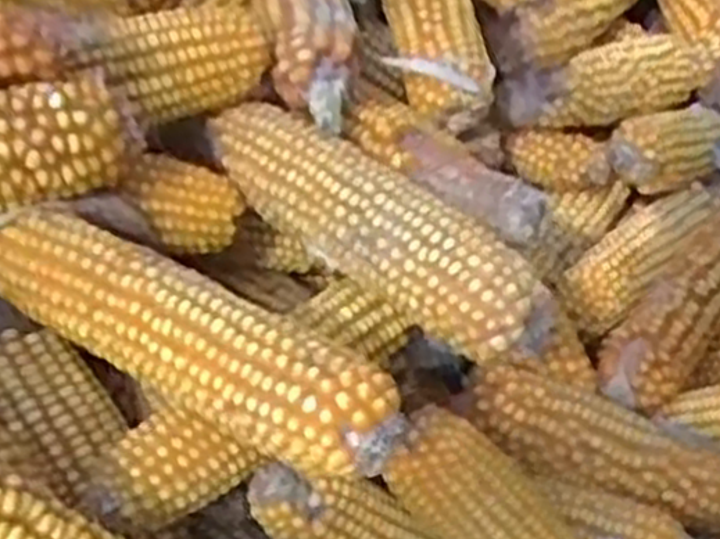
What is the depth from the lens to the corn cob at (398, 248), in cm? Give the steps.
Edges: (214, 116), (539, 333)
Real span across the view ≈ 17.3 cm
Apparent span = √((539 - 214)² + (333 - 116)²) = 391 px
Focal length ≈ 1100 px
Distance from the camera = focal length × real span / apparent span = 1100 × 17.3 / 391 = 48.7 cm
